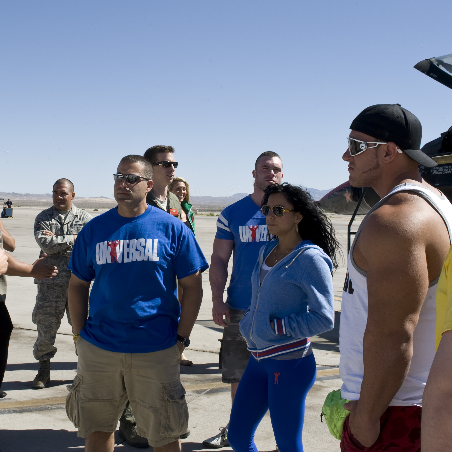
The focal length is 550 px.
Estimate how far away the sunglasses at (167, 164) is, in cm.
347.0
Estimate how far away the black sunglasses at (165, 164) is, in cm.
347.0
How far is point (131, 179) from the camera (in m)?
2.527
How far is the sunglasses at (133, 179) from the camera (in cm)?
255.0
